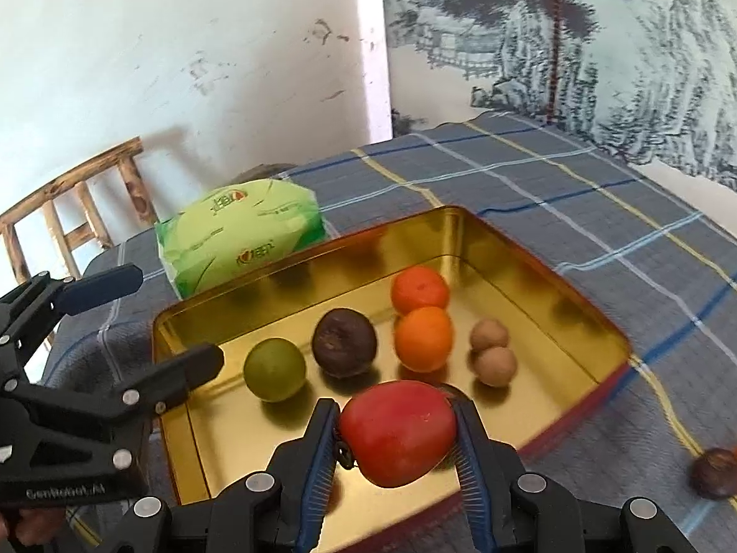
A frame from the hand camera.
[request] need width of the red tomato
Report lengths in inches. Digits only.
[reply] 1.3
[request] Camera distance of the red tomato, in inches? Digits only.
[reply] 4.0
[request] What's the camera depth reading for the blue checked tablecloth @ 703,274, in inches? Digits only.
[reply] 11.7
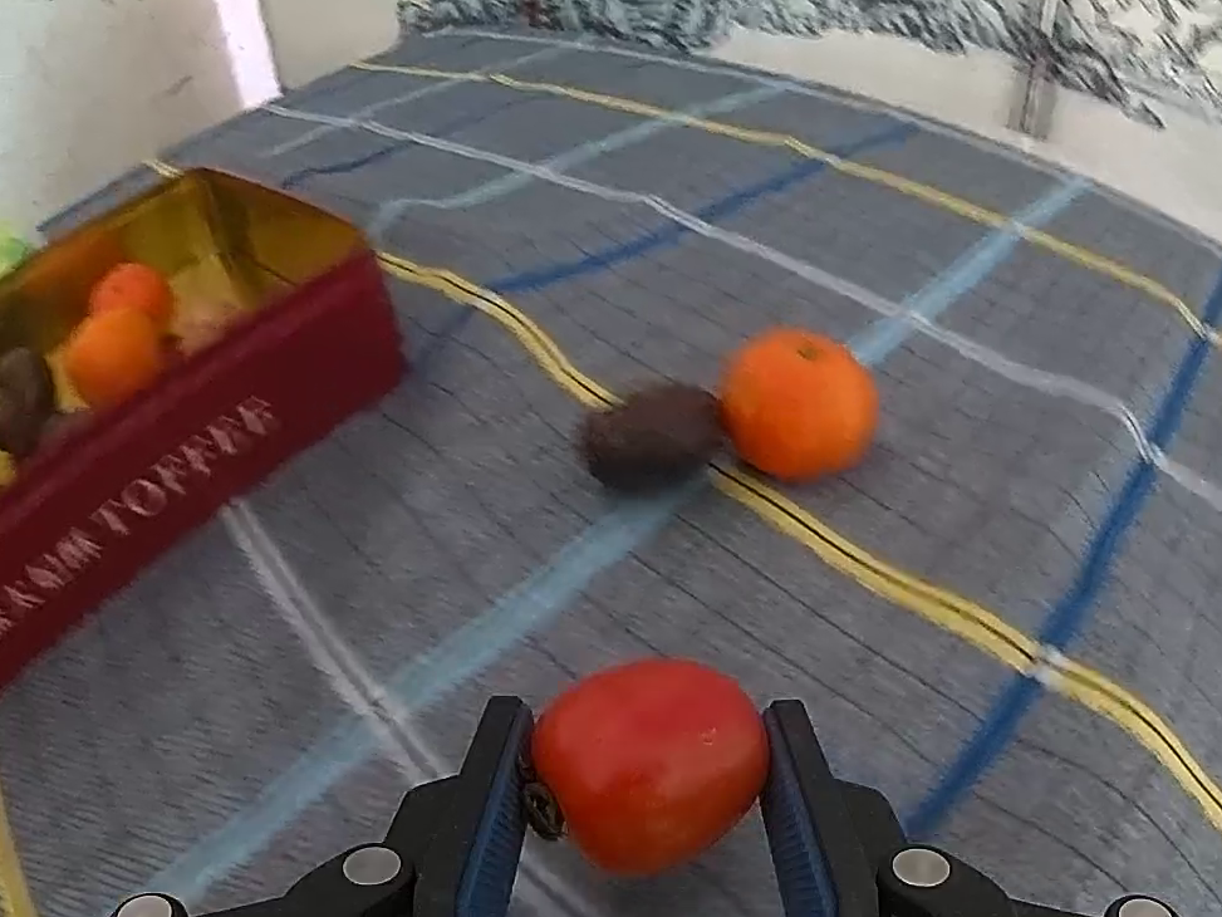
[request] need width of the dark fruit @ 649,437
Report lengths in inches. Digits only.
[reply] 1.0
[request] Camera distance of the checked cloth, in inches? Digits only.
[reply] 8.4
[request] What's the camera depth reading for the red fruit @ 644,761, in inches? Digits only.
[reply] 4.0
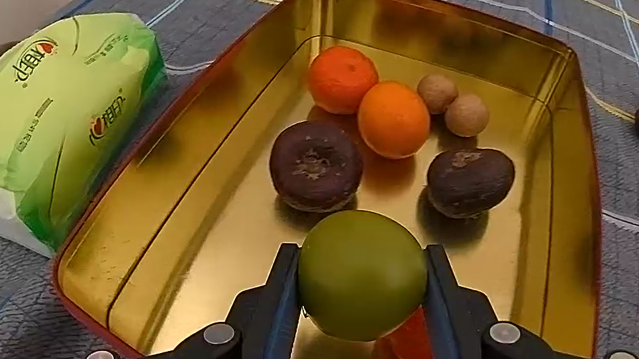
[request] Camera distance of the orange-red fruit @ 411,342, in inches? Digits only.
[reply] 5.1
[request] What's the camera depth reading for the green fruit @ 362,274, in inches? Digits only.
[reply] 4.0
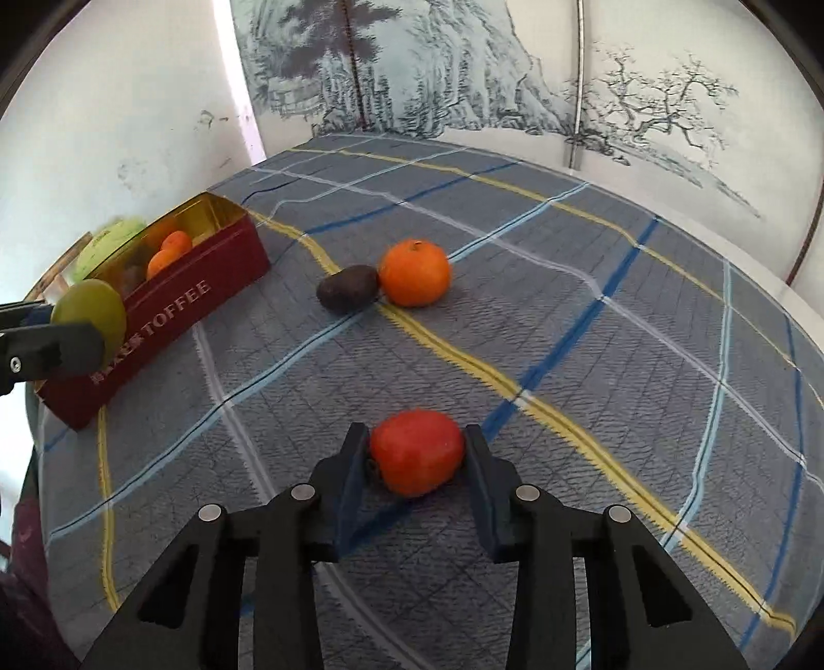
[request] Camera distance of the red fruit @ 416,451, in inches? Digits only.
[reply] 4.0
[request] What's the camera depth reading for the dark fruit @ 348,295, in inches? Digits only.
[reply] 6.7
